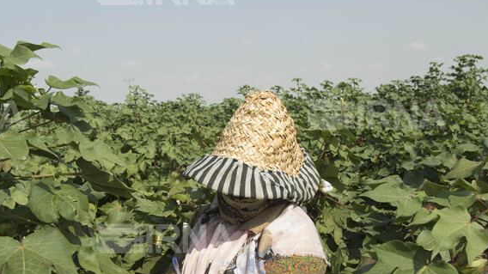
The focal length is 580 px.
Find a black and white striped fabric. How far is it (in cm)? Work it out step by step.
Position in the image: (254, 179)
Endpoints: (184, 172), (318, 185)
Size in pixels = √((318 - 184)² + (185 - 172)²) = 135 px
Actual size ≈ 36.8 cm
Depth = focal length · actual size / size in pixels = 580 · 36.8 / 135 = 158.1 cm
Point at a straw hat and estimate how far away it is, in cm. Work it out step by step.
Position in the image: (259, 155)
Endpoints: (188, 166), (314, 162)
Size in pixels = √((314 - 188)² + (166 - 162)²) = 126 px
Actual size ≈ 35.3 cm
Depth = focal length · actual size / size in pixels = 580 · 35.3 / 126 = 162.5 cm
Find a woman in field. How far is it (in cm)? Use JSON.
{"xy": [249, 229], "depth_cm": 167.3}
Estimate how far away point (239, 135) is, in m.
1.653
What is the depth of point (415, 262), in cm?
109.9
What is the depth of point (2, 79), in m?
1.139
